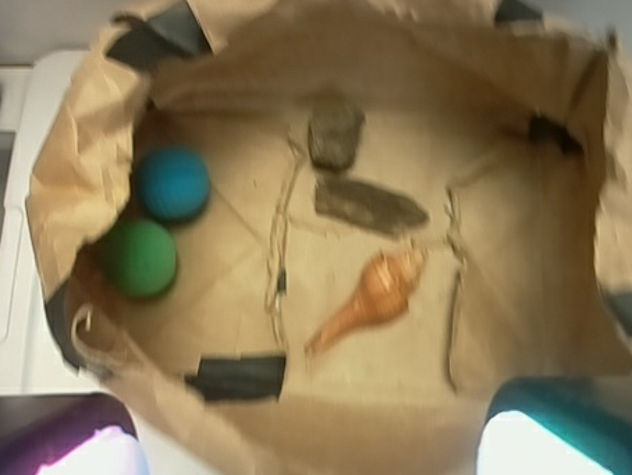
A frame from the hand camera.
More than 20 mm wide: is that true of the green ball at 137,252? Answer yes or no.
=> Yes.
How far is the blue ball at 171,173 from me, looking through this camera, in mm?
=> 248 mm.
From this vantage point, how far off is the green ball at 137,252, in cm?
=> 24 cm.
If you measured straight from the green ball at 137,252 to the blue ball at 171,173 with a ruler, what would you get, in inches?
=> 2 in.
